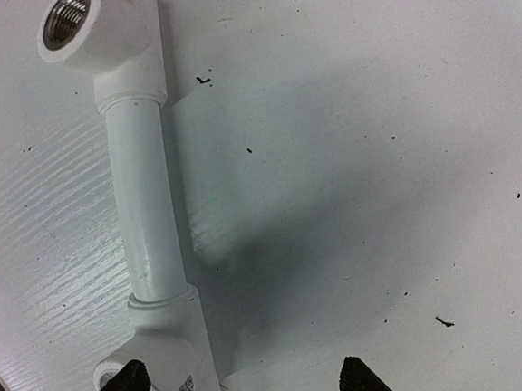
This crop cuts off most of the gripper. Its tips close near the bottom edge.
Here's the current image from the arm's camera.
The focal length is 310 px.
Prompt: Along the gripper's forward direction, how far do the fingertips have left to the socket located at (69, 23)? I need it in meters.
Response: 0.06m.

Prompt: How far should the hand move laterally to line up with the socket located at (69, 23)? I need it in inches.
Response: 3in left.

